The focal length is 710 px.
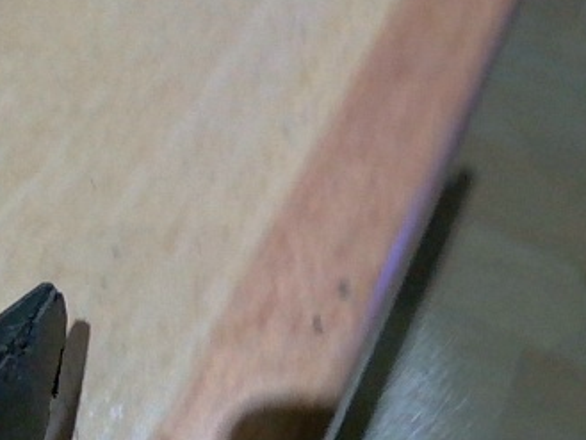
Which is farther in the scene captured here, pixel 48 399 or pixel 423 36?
pixel 423 36

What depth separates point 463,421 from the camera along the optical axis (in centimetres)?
77.4

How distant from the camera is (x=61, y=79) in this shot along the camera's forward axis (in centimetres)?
13.6

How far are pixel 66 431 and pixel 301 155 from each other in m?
0.06

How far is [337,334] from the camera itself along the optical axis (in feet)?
0.38

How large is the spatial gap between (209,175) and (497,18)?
7.0cm

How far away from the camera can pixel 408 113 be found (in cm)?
13.6

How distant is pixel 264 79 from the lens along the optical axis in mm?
138

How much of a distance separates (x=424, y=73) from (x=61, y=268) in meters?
0.08

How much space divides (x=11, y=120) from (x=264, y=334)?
2.47 inches

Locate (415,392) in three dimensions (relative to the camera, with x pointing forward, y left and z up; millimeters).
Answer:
(787, -133, -186)

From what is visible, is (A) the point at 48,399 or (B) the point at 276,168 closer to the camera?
(A) the point at 48,399

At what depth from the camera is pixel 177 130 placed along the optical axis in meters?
0.13

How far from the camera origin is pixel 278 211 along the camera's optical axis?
125 millimetres

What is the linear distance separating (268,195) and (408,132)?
3.0 centimetres

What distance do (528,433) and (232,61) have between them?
731 millimetres

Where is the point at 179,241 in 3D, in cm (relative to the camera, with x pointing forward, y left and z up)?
(12.2, 1.9, -0.3)

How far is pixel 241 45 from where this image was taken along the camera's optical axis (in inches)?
5.59

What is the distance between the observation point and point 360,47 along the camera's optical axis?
0.468ft

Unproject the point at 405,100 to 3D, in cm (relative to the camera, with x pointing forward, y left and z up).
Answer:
(13.7, -2.2, 2.3)
